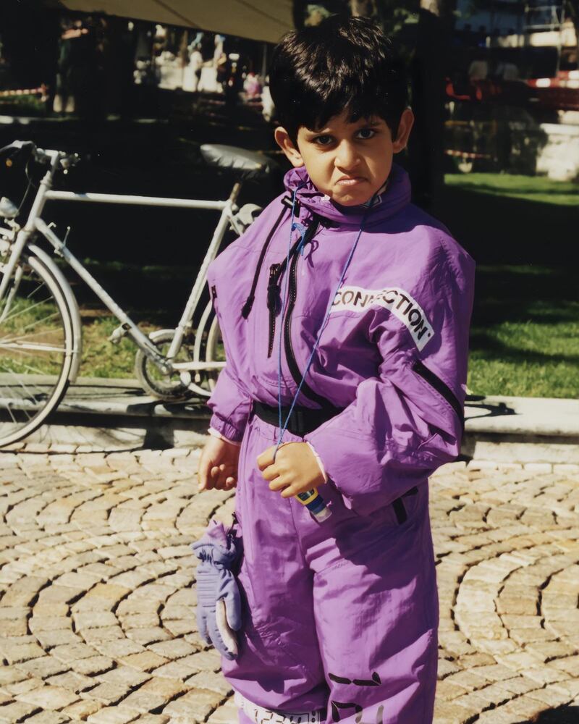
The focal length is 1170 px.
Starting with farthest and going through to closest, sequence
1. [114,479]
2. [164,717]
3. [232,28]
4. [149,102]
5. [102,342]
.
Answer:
[149,102] > [232,28] > [102,342] > [114,479] > [164,717]

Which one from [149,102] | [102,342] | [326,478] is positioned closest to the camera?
[326,478]

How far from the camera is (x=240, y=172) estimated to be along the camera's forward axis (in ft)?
19.7

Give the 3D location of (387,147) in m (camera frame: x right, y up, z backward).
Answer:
(0.20, 0.43, -2.34)

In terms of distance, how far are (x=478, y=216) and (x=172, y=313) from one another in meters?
6.42

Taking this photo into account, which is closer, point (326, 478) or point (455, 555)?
point (326, 478)

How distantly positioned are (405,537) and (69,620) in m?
1.96

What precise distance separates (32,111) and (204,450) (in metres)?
8.97

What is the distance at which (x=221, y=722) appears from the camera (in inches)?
135

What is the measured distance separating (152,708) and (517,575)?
5.49 feet

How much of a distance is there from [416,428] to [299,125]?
2.16ft

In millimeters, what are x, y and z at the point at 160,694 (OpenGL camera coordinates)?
(-394, -1013, -3572)

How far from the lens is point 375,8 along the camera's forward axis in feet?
34.8

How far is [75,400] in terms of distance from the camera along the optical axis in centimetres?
627

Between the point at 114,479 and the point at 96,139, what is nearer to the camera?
the point at 114,479

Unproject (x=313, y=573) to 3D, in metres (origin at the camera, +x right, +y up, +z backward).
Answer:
(0.05, -0.44, -2.47)

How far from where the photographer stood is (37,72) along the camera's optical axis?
10.9 metres

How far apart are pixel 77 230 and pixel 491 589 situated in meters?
7.13

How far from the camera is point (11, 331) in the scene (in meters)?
6.02

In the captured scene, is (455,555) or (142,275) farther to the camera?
(142,275)

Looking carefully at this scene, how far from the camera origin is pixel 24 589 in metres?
4.28

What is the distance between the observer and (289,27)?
8977 mm

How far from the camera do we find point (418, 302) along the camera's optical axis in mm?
2258
